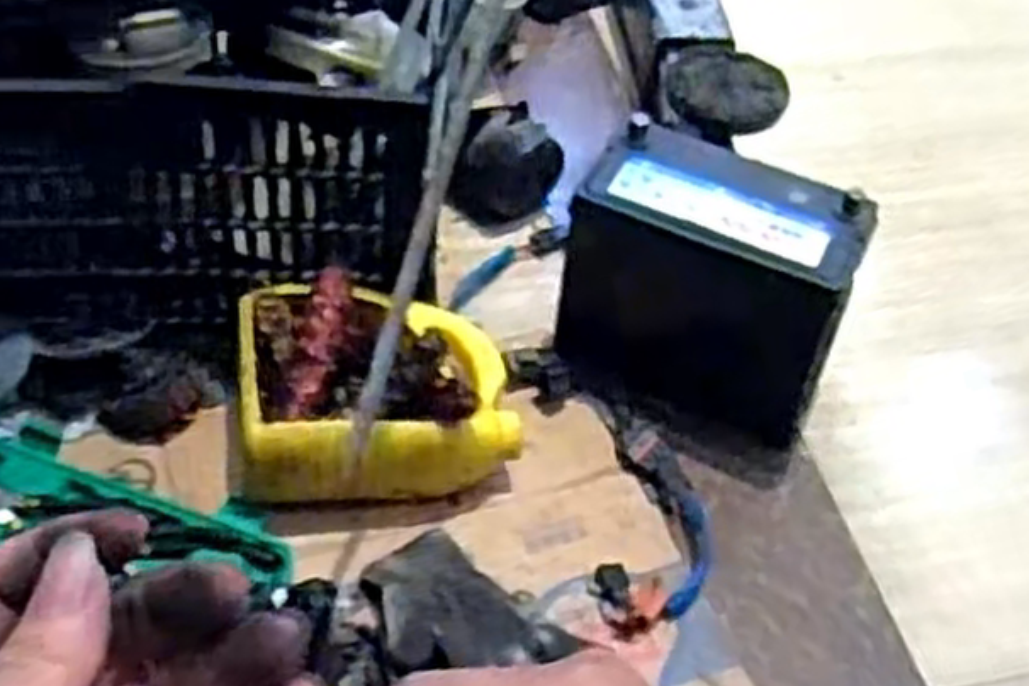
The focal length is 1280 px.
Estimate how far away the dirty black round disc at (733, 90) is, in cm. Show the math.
Endpoints: (662, 90), (790, 90)
True span ≈ 13.0 cm
Apparent span = 790 - 662 = 128 px
Depth = focal length · true span / apparent span = 1280 · 13.0 / 128 = 130.0 cm
